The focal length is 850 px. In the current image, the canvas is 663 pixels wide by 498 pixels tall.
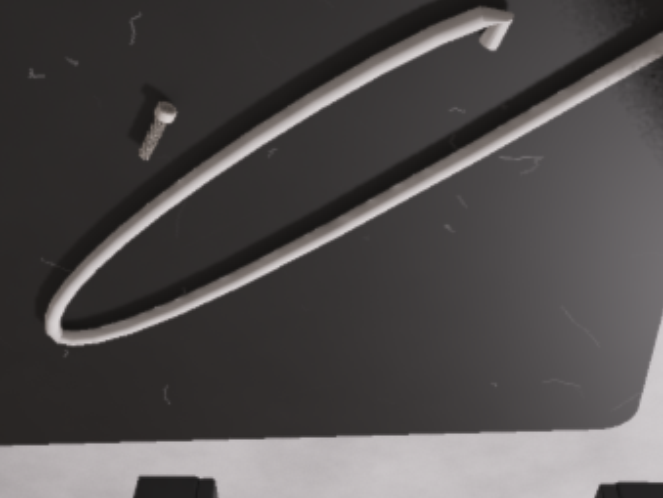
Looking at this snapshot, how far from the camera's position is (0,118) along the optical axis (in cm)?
26.9

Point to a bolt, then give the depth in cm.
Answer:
(157, 127), 26.4 cm

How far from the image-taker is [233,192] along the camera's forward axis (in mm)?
286

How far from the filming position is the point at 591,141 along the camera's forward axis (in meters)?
0.27

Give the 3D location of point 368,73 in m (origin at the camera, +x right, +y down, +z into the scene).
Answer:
(0.011, -0.051, 0.248)

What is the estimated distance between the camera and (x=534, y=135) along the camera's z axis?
267mm

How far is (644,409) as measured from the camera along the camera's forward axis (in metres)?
0.36

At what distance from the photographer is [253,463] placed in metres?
0.40

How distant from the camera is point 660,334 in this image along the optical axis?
0.33 m

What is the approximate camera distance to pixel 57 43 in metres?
0.25
